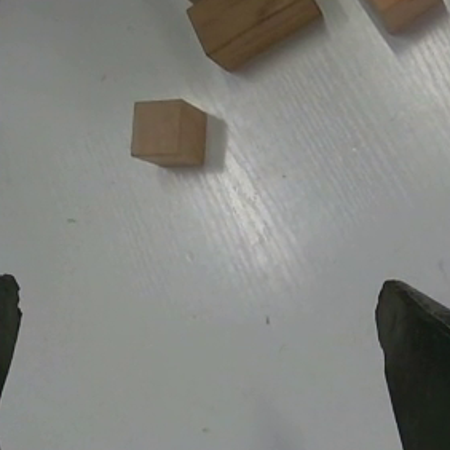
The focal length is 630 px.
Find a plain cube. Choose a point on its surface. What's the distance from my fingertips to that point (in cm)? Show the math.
Where the fingertips would meet: at (196, 293), depth ≈ 14.9 cm
Plain cube: at (168, 130), depth ≈ 32.6 cm
Forward = object depth - fingertip depth = 32.6 - 14.9 = 17.7 cm
Right of the fingertips ≈ -2.1 cm
Down from the fingertips ≈ -6.3 cm
Total distance = √(forward² + right² + down²) = √(17.7² + (-2.1)² + (-6.3)²) = 18.9 cm
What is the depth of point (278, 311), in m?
0.323
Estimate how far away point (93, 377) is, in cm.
36.5
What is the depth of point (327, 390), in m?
0.309
